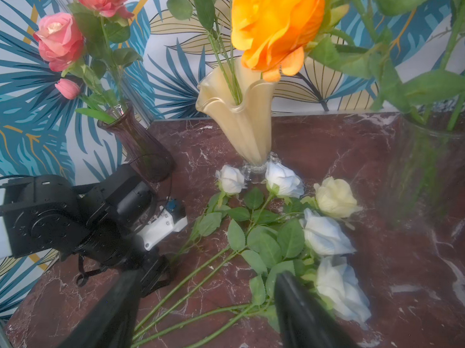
Nudging the cream vase sideways with fingers on its left side in the camera's view: away from the gripper or toward the gripper?
Answer: Away from the gripper.
Subtracting the camera distance of the cream vase from that of the rose at pixel (277, 12), is the result positive or negative?
Answer: Negative.
